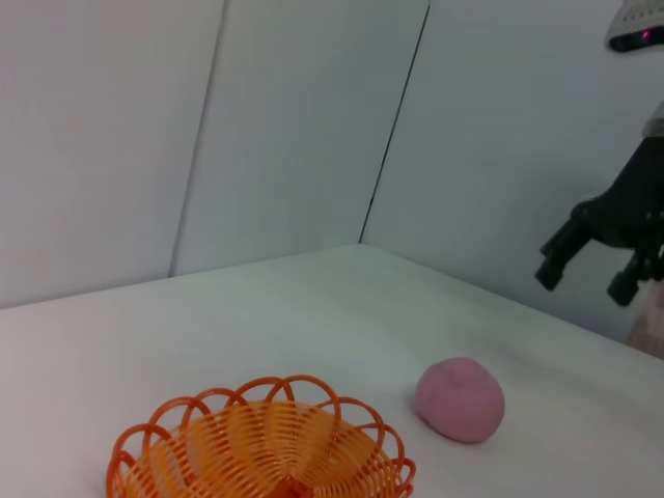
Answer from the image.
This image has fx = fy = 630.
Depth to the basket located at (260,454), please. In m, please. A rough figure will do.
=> 0.36 m
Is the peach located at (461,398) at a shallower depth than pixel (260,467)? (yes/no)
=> No
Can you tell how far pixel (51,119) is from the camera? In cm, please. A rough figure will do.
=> 46 cm
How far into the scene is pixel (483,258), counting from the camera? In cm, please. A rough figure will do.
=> 89 cm
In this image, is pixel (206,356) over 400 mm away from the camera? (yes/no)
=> Yes
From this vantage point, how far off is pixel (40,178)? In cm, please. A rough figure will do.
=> 47 cm
